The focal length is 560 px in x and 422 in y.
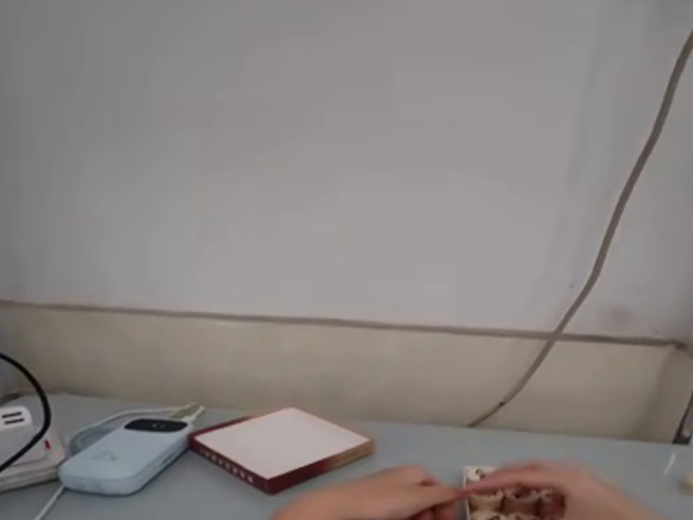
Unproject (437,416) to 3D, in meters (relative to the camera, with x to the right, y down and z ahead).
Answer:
(0.103, 0.227, 0.586)

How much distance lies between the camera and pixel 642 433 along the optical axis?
0.560m

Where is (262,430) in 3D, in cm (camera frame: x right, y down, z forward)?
(-7.9, 20.6, 49.0)

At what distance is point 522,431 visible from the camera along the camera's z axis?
22.53 inches

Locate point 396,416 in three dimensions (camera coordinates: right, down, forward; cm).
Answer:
(5.6, 23.1, 59.6)

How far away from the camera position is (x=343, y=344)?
24.64 inches

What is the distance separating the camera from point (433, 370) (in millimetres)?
598

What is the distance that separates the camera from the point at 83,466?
406 millimetres

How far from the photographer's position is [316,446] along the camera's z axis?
446 mm

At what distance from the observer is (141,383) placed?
66.6 centimetres

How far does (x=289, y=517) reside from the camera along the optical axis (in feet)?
0.944

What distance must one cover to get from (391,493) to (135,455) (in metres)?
0.227

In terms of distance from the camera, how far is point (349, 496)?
31.0cm
